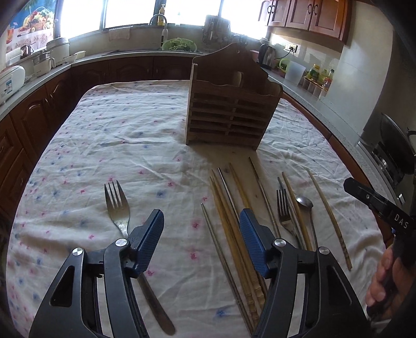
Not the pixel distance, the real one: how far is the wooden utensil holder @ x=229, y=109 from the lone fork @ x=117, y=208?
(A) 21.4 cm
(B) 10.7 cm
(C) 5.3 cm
A
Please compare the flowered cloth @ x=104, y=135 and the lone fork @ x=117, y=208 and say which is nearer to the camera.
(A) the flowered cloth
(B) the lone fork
B
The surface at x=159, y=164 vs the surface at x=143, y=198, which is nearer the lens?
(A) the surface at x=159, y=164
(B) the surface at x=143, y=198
B
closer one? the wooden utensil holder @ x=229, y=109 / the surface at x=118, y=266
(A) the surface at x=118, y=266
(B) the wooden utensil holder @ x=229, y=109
A
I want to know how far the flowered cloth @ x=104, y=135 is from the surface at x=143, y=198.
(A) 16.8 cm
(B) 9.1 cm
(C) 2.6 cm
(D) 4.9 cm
A
